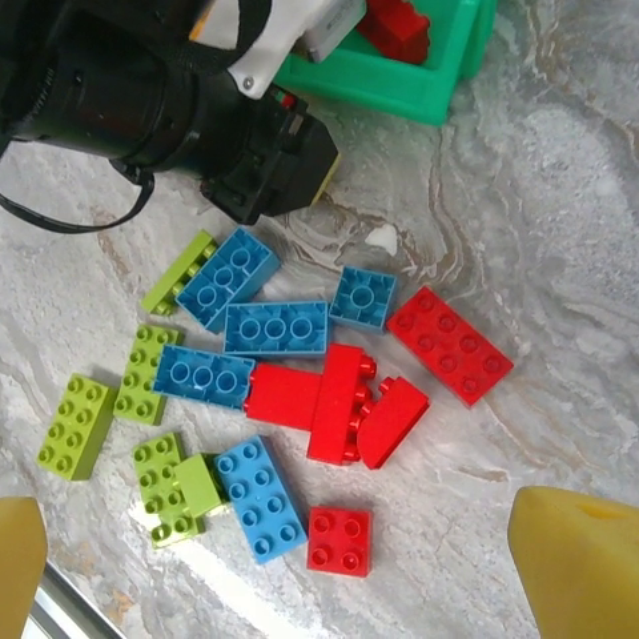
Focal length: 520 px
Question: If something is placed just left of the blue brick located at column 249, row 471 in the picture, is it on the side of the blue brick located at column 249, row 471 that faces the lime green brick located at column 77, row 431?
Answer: yes

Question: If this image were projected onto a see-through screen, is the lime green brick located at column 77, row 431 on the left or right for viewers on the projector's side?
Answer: left

